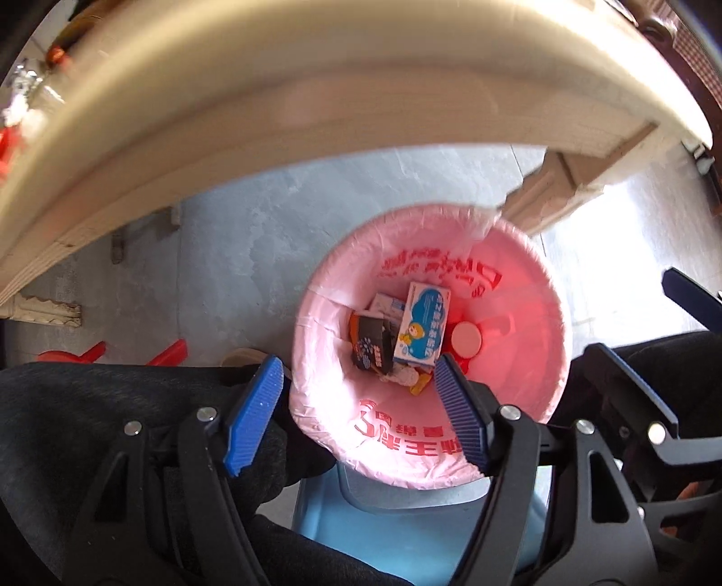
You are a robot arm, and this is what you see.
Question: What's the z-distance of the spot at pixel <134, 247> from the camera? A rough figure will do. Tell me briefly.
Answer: The camera is 0.54 meters from the spot at pixel <134, 247>.

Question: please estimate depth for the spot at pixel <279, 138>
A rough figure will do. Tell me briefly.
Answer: I'd estimate 0.13 meters.

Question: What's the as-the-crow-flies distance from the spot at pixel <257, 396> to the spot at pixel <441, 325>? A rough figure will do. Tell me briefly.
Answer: Around 0.32 meters, point to point.

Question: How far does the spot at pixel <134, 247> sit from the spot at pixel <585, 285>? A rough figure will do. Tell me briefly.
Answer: Around 1.11 meters, point to point.

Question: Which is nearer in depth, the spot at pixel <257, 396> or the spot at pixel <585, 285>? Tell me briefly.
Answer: The spot at pixel <257, 396>, it seems.

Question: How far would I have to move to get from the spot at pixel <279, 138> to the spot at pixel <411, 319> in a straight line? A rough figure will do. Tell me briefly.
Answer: About 0.30 meters apart.

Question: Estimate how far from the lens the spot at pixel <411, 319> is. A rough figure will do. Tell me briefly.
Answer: It's 0.37 meters away.

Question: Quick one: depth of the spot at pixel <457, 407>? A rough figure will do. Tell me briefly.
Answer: It's 0.09 meters away.

